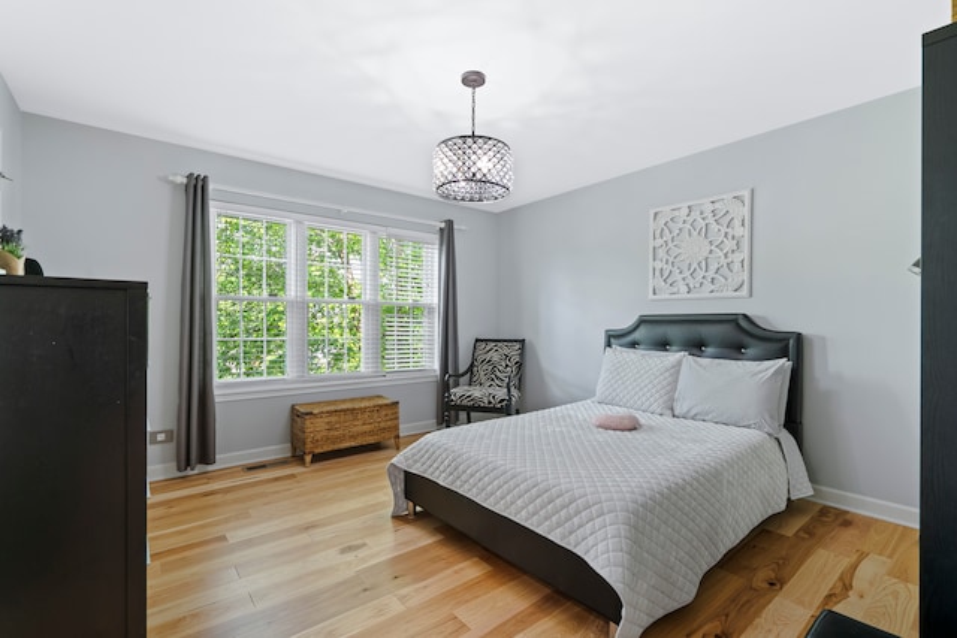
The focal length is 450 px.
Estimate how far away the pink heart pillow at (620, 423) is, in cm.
277.3
